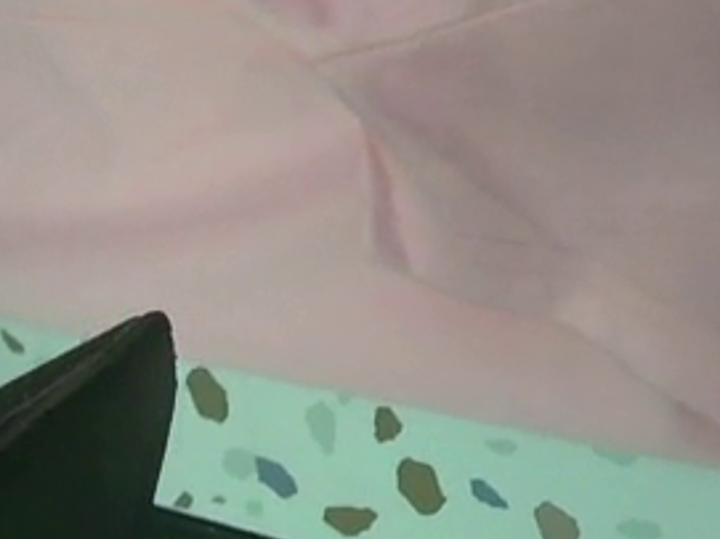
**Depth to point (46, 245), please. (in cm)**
32.5

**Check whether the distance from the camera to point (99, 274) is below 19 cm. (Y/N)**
N

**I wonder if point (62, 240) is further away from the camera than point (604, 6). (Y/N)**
Y

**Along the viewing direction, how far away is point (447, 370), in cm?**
27.3

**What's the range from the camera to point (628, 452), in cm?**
25.7

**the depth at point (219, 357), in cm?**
31.1

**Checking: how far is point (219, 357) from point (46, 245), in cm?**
6.4

